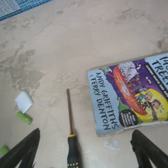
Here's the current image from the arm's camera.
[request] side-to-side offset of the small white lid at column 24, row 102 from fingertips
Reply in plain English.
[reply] Approximately 15.6 centimeters to the left.
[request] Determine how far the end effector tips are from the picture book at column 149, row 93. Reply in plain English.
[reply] About 15.1 centimeters straight-line.
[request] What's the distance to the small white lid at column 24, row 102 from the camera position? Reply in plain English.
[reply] I'd estimate 24.4 centimeters.
